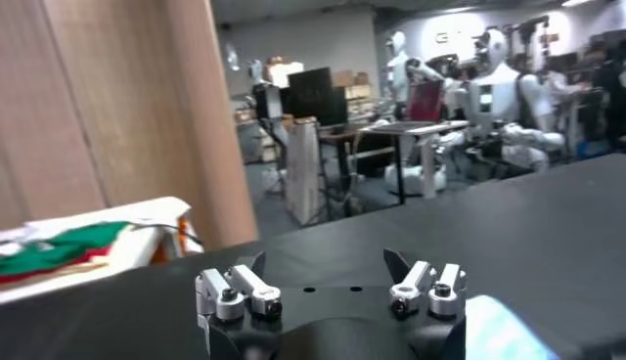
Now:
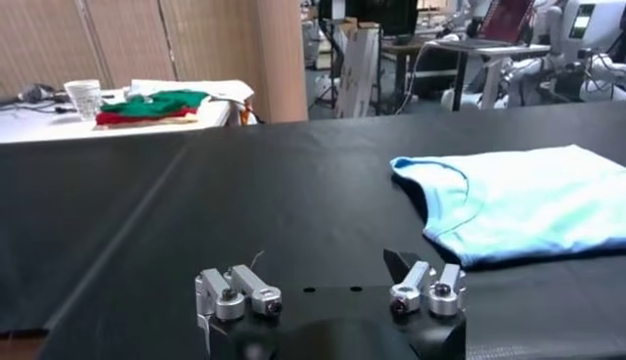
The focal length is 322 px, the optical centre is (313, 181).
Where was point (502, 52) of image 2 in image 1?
[429, 131]
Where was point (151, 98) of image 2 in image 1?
[49, 243]
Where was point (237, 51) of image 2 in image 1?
[173, 162]
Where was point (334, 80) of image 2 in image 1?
[280, 172]
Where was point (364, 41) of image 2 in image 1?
[303, 134]
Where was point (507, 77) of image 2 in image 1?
[439, 150]
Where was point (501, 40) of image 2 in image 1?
[425, 120]
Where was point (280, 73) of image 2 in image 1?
[220, 179]
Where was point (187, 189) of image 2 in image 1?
out of view
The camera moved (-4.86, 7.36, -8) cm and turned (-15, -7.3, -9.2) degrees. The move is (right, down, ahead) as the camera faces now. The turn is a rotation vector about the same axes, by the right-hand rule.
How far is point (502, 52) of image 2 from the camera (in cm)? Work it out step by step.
Same point in image 1: (429, 131)
Lens distortion: small
Without the rotation = (429, 131) rotated by (15, 7.3, 9.2) degrees = (504, 59)
Shift in y = 59 − 52 = 7 px, too small to triangulate
Estimated depth ≈ 155.8 cm
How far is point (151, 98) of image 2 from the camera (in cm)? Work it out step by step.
Same point in image 1: (49, 243)
Lens distortion: small
Without the rotation = (49, 243) rotated by (15, 7.3, 9.2) degrees = (112, 120)
Shift in x = 112 − 151 = -39 px
Pixels from centre = 112 − 313 = -201 px
Depth = (focal length × move right − pixels from centre × move ahead) ÷ shift = (322 × (-4.86) − (-201) × (-8)) ÷ (-39) = (-1564.92 − 1608) ÷ (-39) = -3172.92 ÷ (-39) = 81.4 cm
